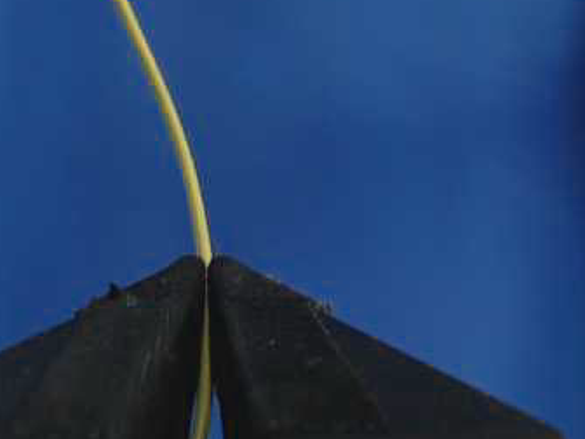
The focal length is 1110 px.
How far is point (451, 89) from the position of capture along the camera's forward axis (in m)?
0.367

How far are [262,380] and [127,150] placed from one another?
228 mm

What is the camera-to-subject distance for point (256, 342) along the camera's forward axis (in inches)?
4.26

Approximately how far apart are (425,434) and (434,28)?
30.1cm

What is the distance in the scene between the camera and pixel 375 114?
353 millimetres

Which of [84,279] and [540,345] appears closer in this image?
[84,279]

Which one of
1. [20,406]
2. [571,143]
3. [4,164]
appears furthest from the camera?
[571,143]

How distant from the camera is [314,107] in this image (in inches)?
13.54

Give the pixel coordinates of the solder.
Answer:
(152,79)

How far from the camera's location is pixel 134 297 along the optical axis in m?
0.130

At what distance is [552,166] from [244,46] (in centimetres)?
11.6

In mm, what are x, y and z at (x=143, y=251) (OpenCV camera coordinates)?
(-42, 9, 313)

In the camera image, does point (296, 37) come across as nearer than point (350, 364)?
No

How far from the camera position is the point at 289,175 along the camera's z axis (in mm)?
337

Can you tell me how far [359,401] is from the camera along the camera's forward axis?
0.088 metres

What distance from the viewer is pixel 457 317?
35.6cm

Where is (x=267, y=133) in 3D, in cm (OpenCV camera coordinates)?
(-0.8, -2.6, 33.6)

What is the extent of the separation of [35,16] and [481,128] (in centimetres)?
14.9
